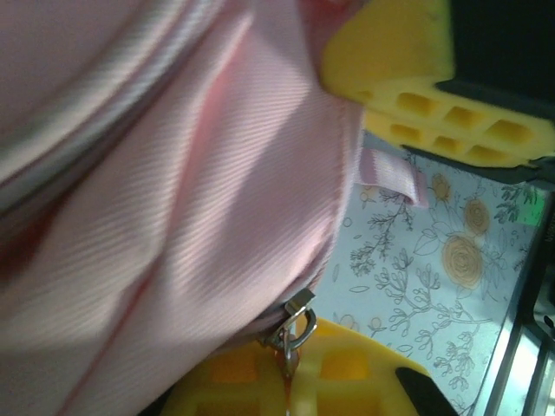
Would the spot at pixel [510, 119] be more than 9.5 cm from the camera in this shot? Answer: No
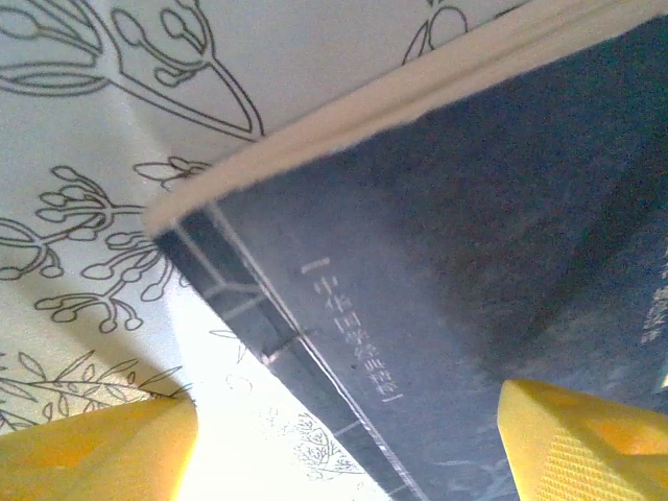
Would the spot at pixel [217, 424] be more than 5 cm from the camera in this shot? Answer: Yes
